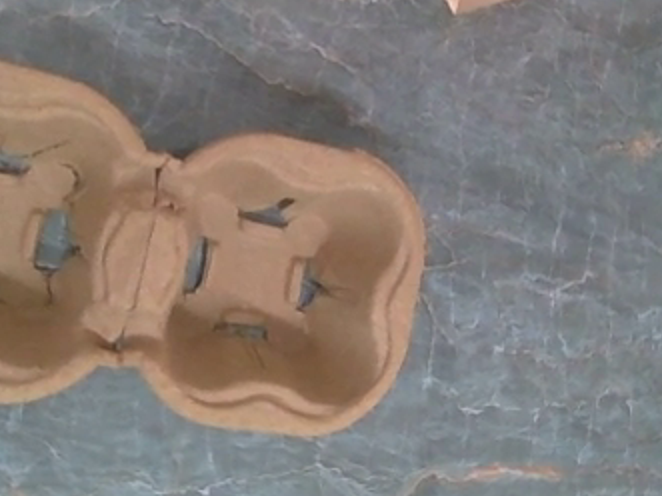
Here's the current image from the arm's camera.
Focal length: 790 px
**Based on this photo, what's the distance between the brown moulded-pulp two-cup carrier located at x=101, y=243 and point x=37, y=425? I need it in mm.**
About 83 mm, straight-line.

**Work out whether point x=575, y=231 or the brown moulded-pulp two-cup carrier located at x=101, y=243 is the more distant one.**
I think point x=575, y=231.

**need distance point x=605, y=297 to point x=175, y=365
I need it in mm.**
Straight line: 227 mm.

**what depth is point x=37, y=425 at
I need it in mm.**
Roughly 293 mm.

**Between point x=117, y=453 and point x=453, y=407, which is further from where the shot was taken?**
point x=453, y=407

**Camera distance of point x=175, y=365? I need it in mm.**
Roughly 278 mm from the viewpoint.

